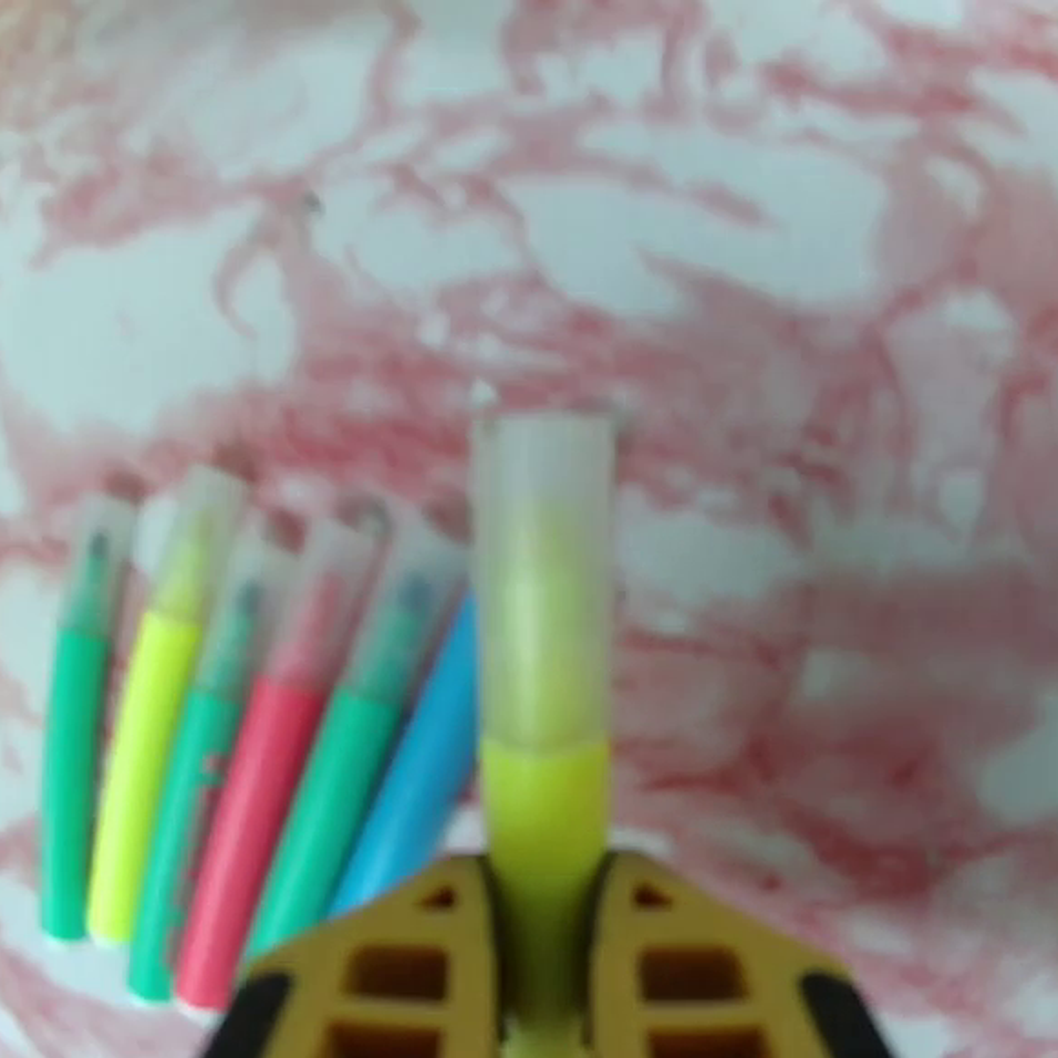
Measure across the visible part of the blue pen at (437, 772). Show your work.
Actual size ≈ 1.5 cm
Endpoints: (395, 755), (464, 784)
Size in the image = √((464 − 395)² + (784 − 755)²) = 75 px
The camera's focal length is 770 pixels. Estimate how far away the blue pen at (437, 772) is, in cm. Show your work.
Distance from the camera = focal length × actual size ÷ size in the image = 770 × 1.5 ÷ 75 = 15.4 cm
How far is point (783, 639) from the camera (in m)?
0.14
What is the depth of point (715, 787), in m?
0.14
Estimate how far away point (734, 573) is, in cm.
14.7
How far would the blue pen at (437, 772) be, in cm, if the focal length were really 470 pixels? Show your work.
Distance from the camera = focal length × actual size ÷ size in the image = 470 × 1.5 ÷ 75 = 9.4 cm
